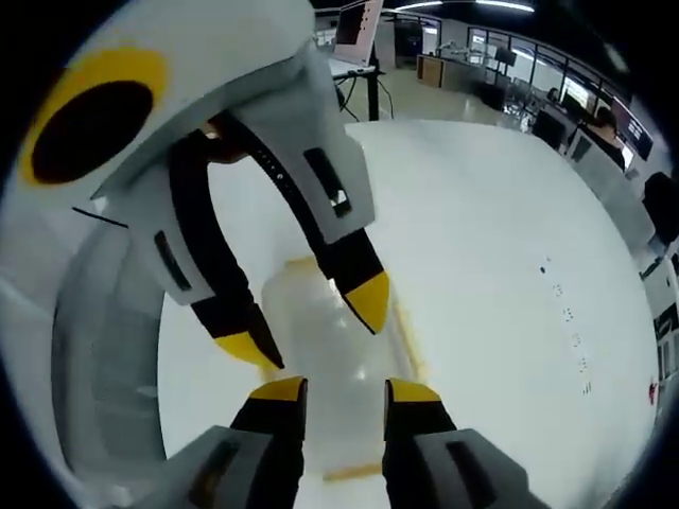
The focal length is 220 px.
Could you estimate how far the container at (318, 318) is from the camera, in centimetres? A rough figure will do. Format: JSON
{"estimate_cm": 24}
Range to the surface at (283, 343), in centimetres? A rough figure will do. Format: JSON
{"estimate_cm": 23}
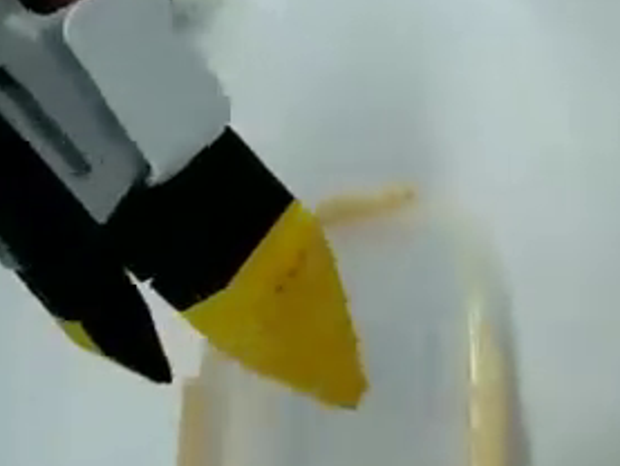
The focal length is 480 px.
Could you estimate how far the surface at (401, 292) is from the camera, in centimetres? A rough figure will do. Format: JSON
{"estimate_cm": 22}
Range to the surface at (511, 263), in centimetres? A rough figure will do. Format: JSON
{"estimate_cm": 20}
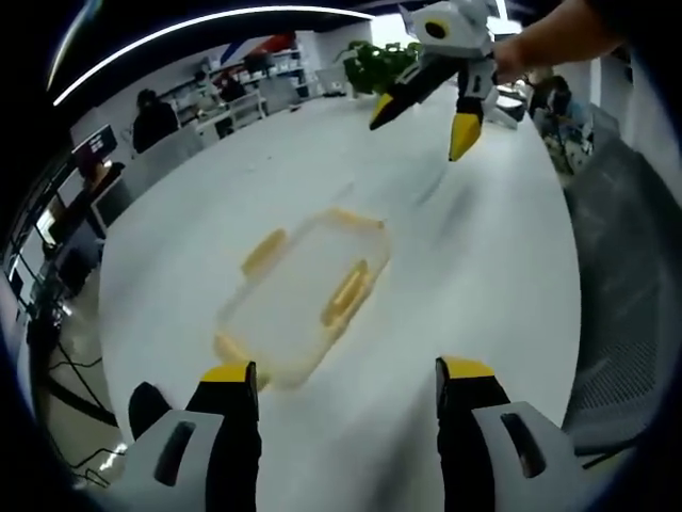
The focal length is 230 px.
Could you estimate how far the wide white bench at (490, 267) is from the camera, in centimetres? A rough figure will do. Format: JSON
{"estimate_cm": 19}
Range to the surface at (378, 339), in centimetres? A rough figure will do. Format: JSON
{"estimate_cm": 16}
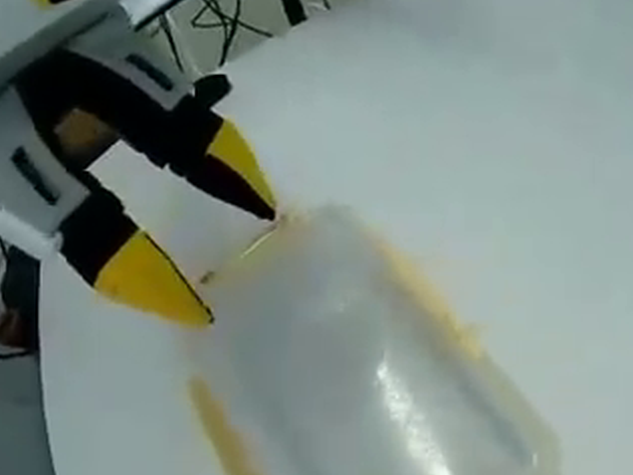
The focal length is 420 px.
Could you estimate how far the yellow latch at (228, 447) is from the camera, in centimetres? A rough figure will do. Format: JSON
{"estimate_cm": 24}
Range to the surface at (535, 141), in centimetres? A rough figure will do. Format: JSON
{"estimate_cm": 30}
